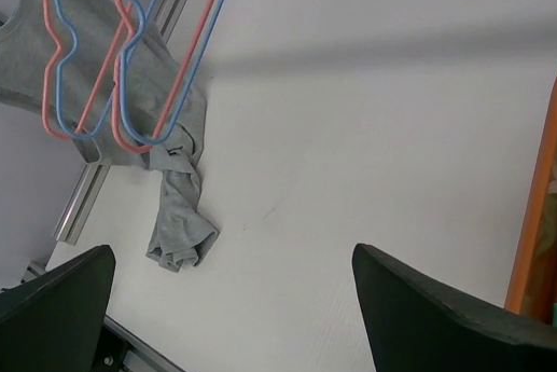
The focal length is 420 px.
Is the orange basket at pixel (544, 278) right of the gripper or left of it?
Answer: right
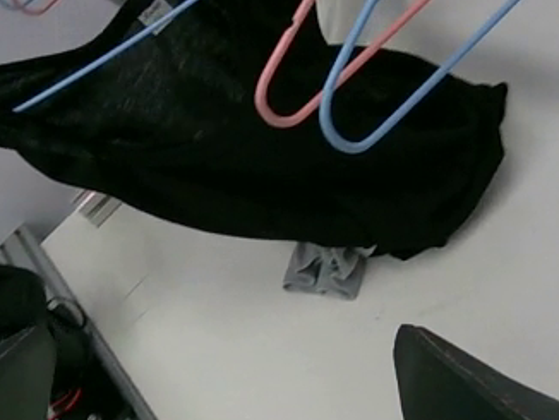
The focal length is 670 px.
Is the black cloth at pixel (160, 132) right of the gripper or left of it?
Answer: left
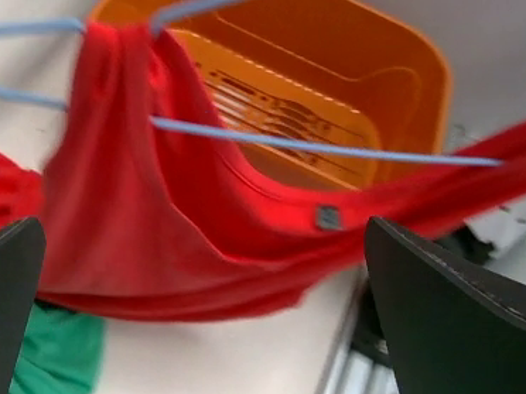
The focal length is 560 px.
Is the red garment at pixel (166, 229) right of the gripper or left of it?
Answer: left
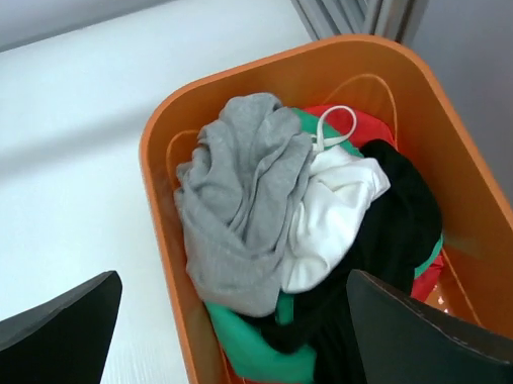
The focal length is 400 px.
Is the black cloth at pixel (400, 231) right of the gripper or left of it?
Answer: right
